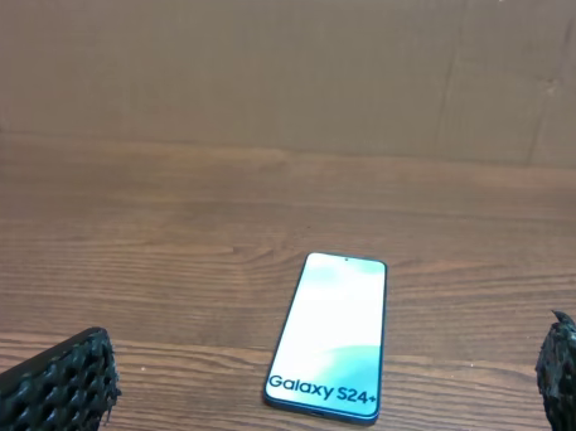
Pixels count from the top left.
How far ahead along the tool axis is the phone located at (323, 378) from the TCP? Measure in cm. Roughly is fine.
12 centimetres
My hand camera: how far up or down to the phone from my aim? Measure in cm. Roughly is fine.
down: 15 centimetres
